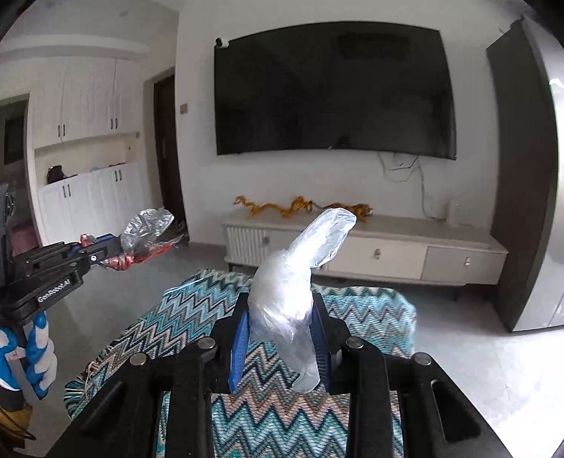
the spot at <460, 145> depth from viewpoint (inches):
41.1
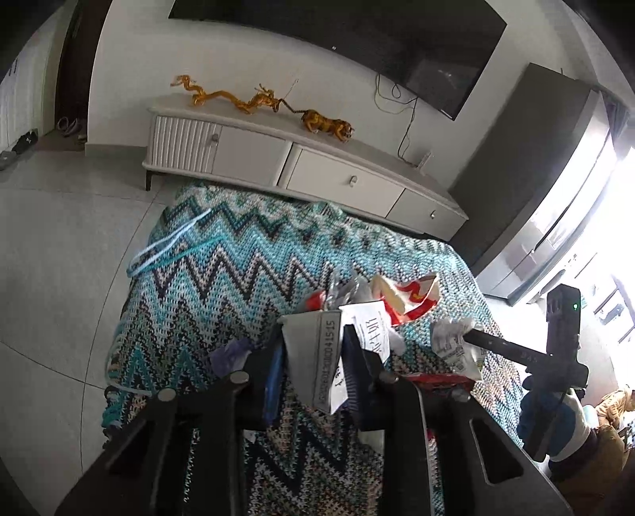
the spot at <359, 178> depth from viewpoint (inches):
42.3
